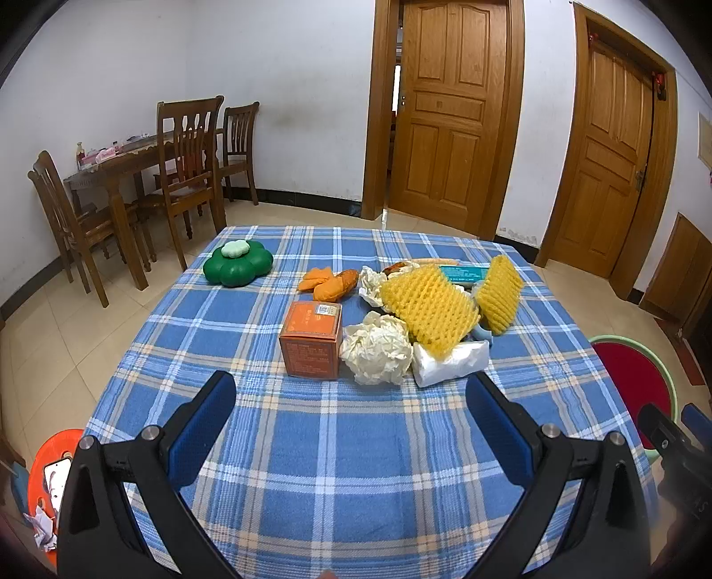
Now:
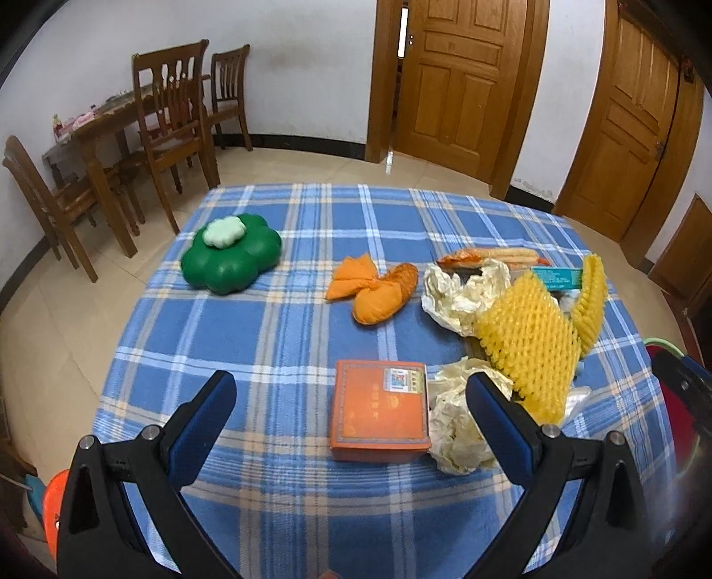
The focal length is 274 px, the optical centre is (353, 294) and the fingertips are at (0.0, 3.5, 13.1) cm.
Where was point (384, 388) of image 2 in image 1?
[314, 312]
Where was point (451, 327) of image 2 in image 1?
[376, 303]
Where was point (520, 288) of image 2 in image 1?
[418, 272]
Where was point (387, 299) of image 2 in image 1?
[333, 286]
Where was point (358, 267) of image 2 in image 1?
[320, 272]
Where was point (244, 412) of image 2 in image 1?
[235, 347]
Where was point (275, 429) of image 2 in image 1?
[253, 357]
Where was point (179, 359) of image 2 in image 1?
[197, 320]
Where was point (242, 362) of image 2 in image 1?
[239, 322]
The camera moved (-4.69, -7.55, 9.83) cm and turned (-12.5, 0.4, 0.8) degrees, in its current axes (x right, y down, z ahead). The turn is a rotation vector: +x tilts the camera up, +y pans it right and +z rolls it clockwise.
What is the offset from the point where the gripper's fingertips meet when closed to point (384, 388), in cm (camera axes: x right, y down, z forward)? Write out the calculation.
Same point in image 1: (314, 312)
Lens distortion: small
Without the rotation = (314, 312) rotated by (12.5, -0.4, -0.8) degrees = (312, 252)
Shift in y = 252 − 388 = -136 px
Pixels from centre = 252 − 294 = -42 px
Depth = (focal length × move down − pixels from centre × move ahead) ÷ shift = (274 × (-7.55) − (-42) × 9.83) ÷ (-136) = (-2068.7 − (-412.86)) ÷ (-136) = -1655.84 ÷ (-136) = 12.2 cm
Right of the camera ≈ 1.5 cm
Down from the camera ≈ 4.3 cm
From the fingertips = (right, down, depth) − fingertips = (1.5, 4.3, 12.2) − (0.0, 3.5, 13.1) = (1.5, 0.8, -0.9) cm
Between the fingers? yes
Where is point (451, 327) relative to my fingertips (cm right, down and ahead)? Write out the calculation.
Same point in image 1: (376, 303)
Lens distortion: small
Without the rotation = (376, 303) rotated by (12.5, -0.4, -0.8) degrees = (374, 242)
Shift in y = 242 − 327 = -85 px
Pixels from centre = 242 − 294 = -52 px
Depth = (focal length × move down − pixels from centre × move ahead) ÷ shift = (274 × (-7.55) − (-52) × 9.83) ÷ (-85) = (-2068.7 − (-511.16)) ÷ (-85) = -1557.54 ÷ (-85) = 18.3 cm
Right of the camera ≈ 7.0 cm
Down from the camera ≈ 2.3 cm
From the fingertips = (right, down, depth) − fingertips = (7.0, 2.3, 18.3) − (0.0, 3.5, 13.1) = (7.0, -1.2, 5.2) cm
Between the fingers? no
